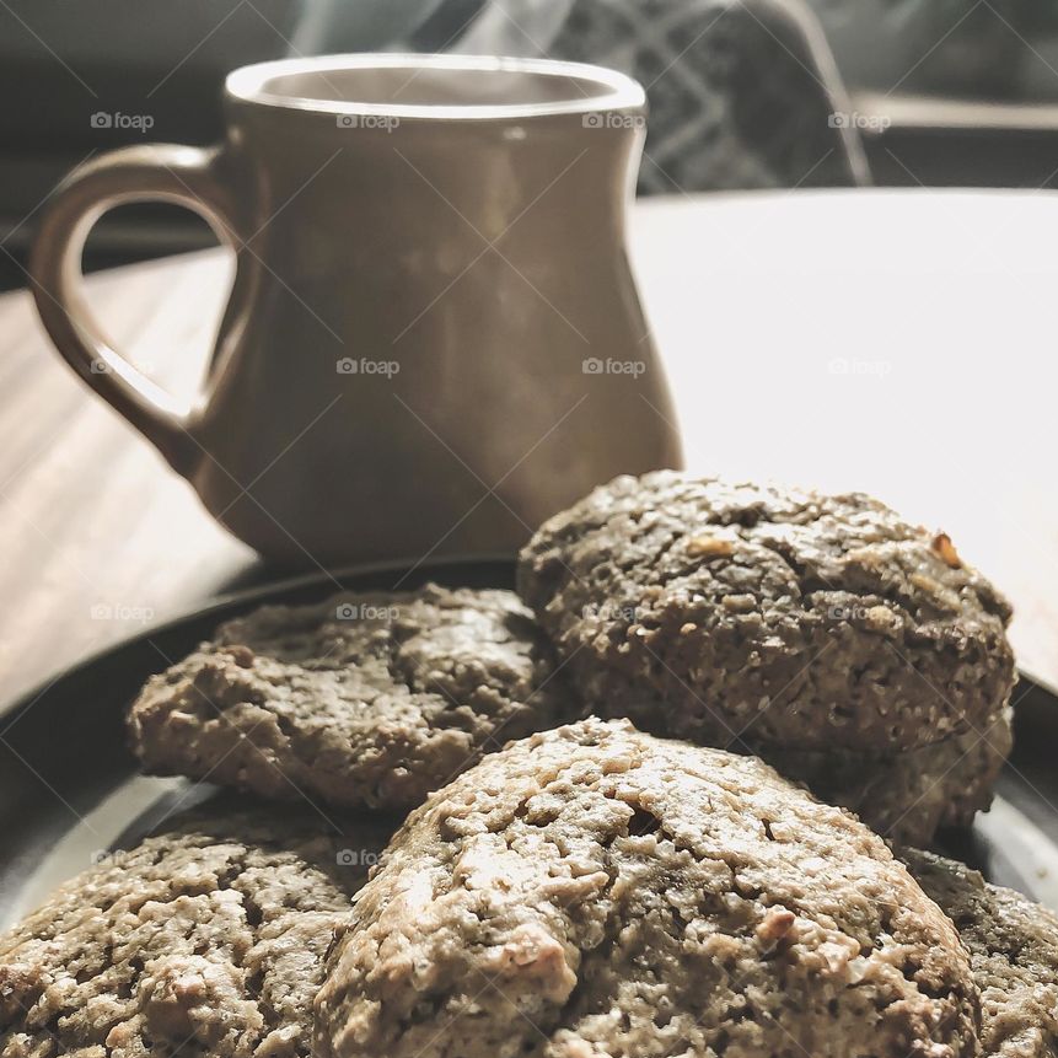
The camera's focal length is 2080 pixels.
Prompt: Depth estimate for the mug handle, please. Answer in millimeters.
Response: Approximately 379 mm.

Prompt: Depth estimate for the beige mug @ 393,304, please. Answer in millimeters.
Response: Approximately 368 mm.

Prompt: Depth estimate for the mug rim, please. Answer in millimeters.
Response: Approximately 382 mm.

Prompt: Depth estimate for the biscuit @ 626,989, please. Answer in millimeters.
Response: Approximately 260 mm.

